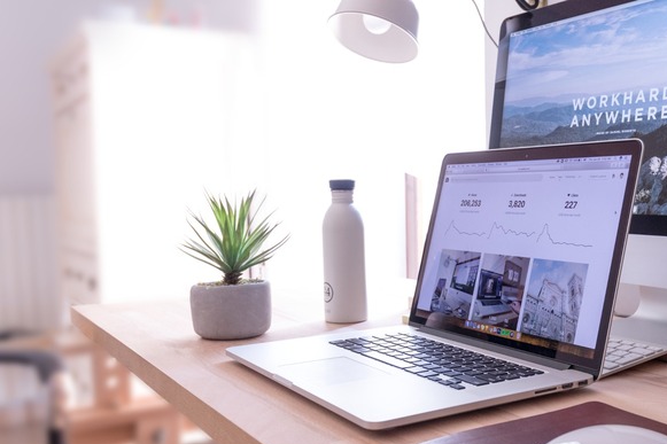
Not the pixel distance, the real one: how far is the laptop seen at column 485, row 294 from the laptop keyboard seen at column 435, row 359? 10.8 cm
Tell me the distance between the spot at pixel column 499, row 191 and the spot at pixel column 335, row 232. 23.1 cm
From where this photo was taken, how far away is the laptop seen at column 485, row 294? 100.2 cm
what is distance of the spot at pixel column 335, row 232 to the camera 116.1 cm
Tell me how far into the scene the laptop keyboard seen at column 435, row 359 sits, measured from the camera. 92.6 cm
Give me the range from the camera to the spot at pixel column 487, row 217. 103.3 cm
